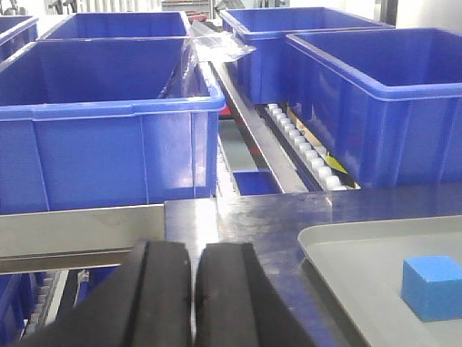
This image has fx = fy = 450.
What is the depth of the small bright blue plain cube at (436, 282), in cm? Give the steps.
Real size ≈ 4.8 cm
Edges: (436, 256), (436, 320)
Apparent size = 320 - 256 = 64 px
Distance = focal length · real size / apparent size = 450 · 4.8 / 64 = 33.8 cm
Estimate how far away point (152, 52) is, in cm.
97.3
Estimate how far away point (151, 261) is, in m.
0.11
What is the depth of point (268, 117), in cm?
103.9
